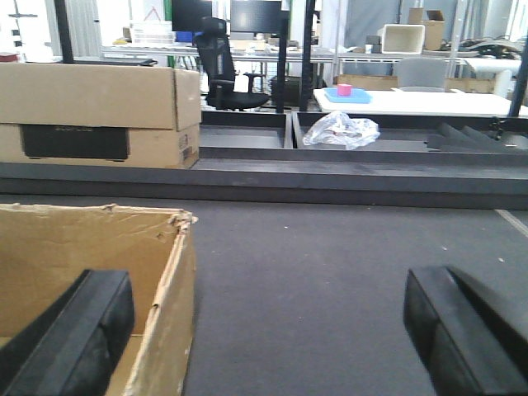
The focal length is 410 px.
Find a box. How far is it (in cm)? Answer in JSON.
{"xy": [91, 115], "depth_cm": 89.6}
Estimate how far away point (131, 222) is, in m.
0.489
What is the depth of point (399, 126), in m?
1.936
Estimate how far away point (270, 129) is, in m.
1.791
